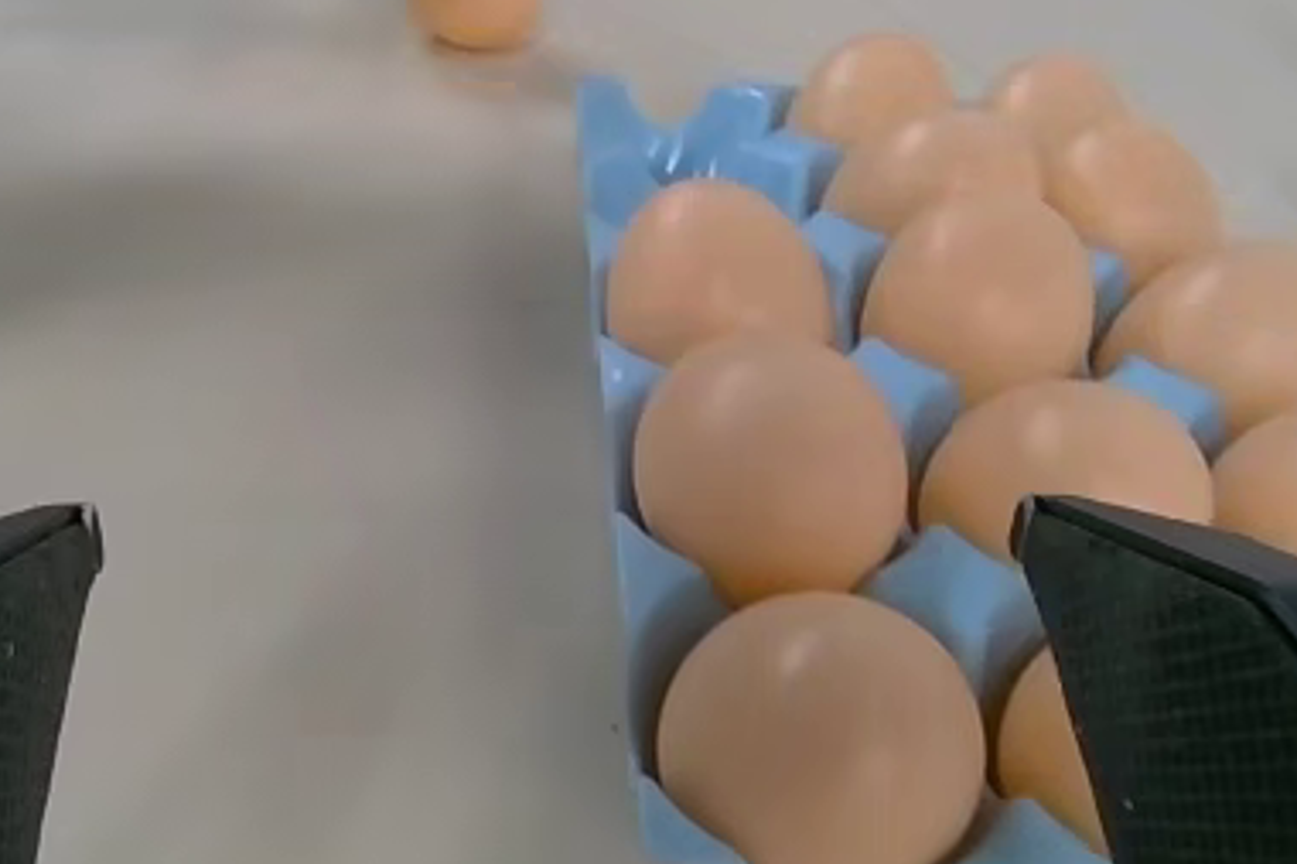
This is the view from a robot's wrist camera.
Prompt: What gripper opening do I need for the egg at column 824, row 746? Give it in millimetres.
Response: about 41 millimetres

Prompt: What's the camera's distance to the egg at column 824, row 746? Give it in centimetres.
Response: about 17.6 centimetres

